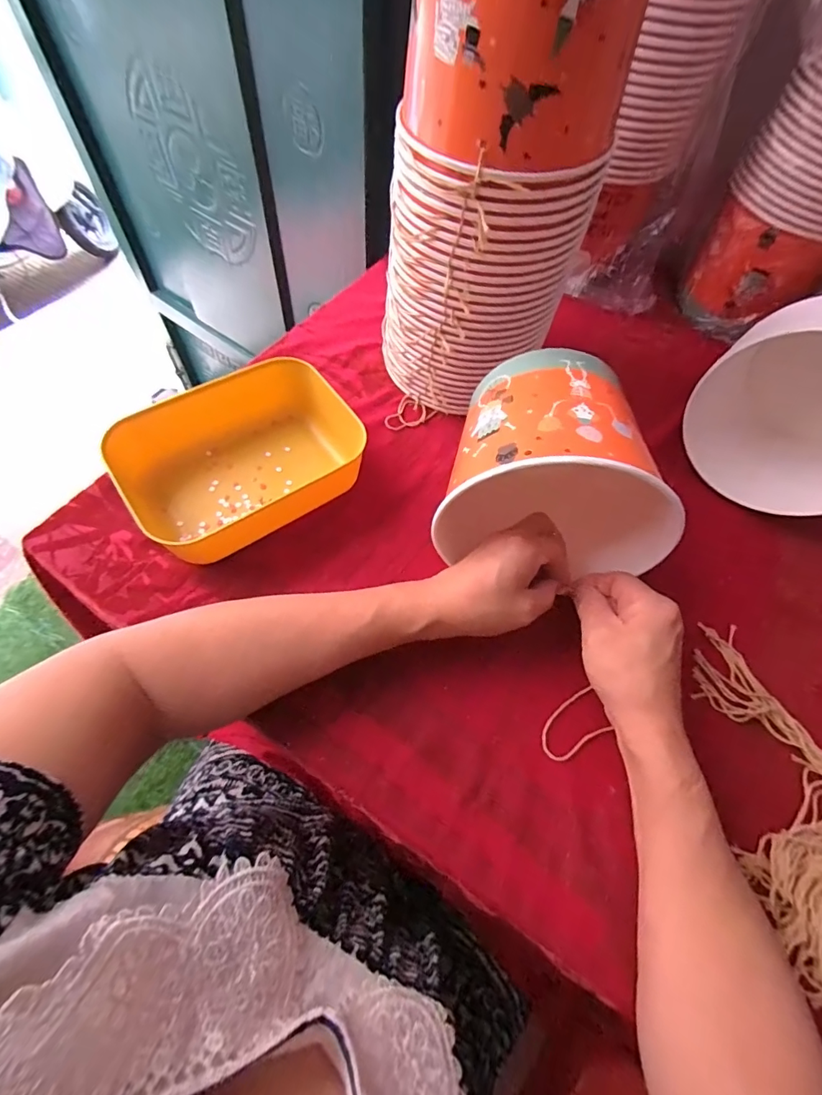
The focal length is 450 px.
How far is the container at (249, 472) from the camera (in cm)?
40.1
